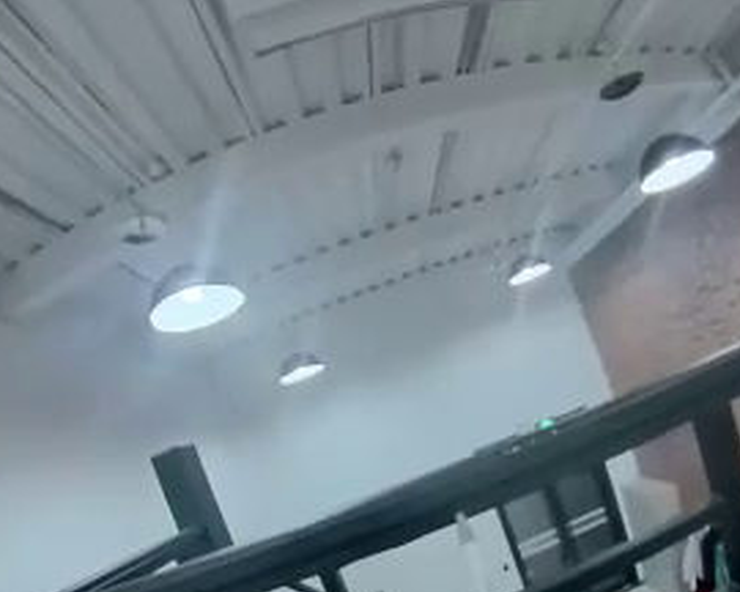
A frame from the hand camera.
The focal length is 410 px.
Which is nearest the camera out of the surface at column 456, row 187 and the surface at column 587, row 212?
the surface at column 456, row 187
Which one's further back, the surface at column 135, row 182 or the surface at column 294, row 193?
the surface at column 294, row 193
How far into the scene is the surface at column 464, row 204, counting from the camera (feet)? Round it.
16 feet
Depth to the surface at column 582, row 398, please. Measure in feet. Round it.
19 feet
Estimate the distance that separates the surface at column 464, row 204 and the surface at column 582, row 398. Measure in feet. Round it.
12 feet
